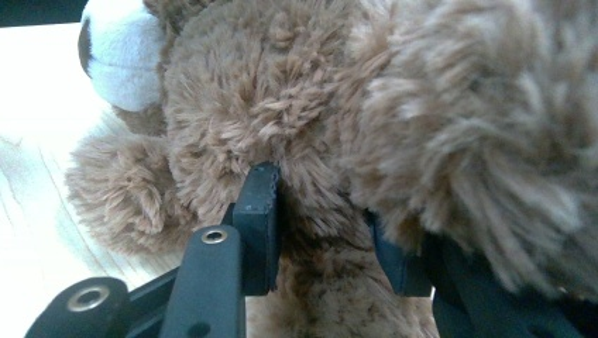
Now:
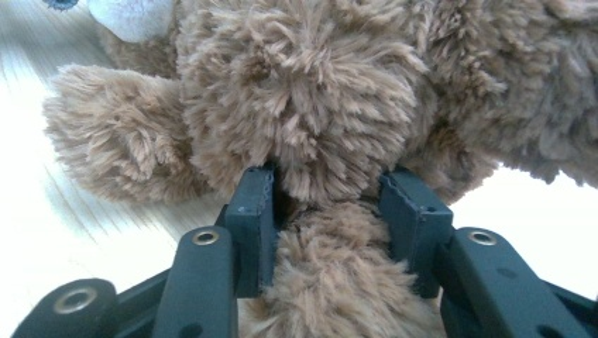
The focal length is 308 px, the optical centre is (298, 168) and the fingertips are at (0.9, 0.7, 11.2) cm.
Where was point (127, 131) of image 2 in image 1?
[139, 190]
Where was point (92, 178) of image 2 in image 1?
[110, 235]
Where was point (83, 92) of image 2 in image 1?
[99, 160]
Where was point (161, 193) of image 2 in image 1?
[173, 243]
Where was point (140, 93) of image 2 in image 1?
[148, 154]
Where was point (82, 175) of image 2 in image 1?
[101, 234]
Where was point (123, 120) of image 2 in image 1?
[134, 181]
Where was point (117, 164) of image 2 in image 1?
[132, 220]
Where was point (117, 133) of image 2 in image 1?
[130, 192]
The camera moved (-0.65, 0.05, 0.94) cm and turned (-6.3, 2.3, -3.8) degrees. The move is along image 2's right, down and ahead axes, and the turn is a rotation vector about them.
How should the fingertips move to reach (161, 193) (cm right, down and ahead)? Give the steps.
In image 1: (173, 243)
Lens distortion: small
Without the rotation = (173, 243) rotated by (6.3, -2.3, 3.8) degrees = (157, 200)
Parallax in y = 200 - 193 = 7 px, too small to triangulate
Depth ≈ 11.7 cm
Right of the camera = (x - centre x) · depth / focal length = (161 - 298) · 11.7 / 308 = -5.2 cm
Down from the camera = (y - centre y) · depth / focal length = (193 - 168) · 11.7 / 308 = 0.9 cm
From the fingertips = (right, down, depth) - fingertips = (-5.2, 0.9, 11.7) - (0.9, 0.7, 11.2) = (-6.1, 0.2, 0.5) cm
Between the fingers? no
